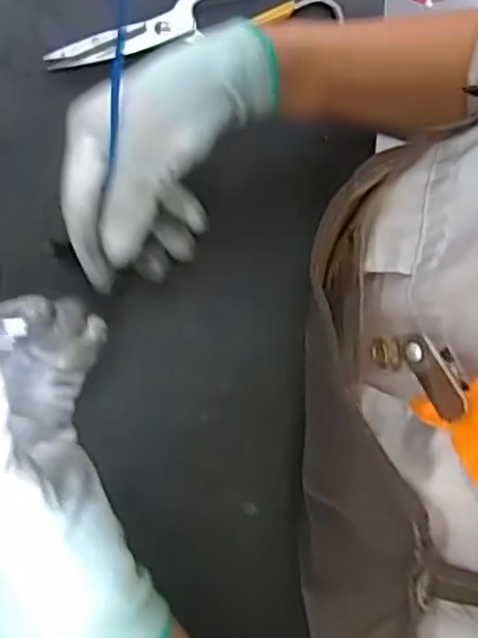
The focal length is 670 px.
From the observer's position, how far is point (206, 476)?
0.403 m

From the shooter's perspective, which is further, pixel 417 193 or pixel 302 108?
pixel 302 108

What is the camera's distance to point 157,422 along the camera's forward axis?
404 mm

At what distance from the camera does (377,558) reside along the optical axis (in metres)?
0.233

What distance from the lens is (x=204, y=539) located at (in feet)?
1.294

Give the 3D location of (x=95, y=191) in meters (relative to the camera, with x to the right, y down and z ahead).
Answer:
(-0.077, -0.068, 0.351)

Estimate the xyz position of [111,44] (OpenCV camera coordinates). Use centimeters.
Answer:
(-8.5, -18.5, 42.6)

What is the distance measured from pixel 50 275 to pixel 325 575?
0.868 feet

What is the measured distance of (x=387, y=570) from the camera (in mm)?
228

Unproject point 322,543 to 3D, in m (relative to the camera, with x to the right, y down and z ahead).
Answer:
(0.027, 0.077, 0.264)

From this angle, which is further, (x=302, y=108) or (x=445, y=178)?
(x=302, y=108)

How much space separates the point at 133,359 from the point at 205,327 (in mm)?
47

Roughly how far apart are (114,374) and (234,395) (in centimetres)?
7.1

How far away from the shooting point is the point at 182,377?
410 mm

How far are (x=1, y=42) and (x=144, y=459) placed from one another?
0.939ft

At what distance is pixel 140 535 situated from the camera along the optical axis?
38.7cm

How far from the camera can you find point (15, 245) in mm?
432

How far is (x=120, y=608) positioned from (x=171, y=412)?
0.141m

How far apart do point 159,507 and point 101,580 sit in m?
0.120

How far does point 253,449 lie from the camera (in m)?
0.409
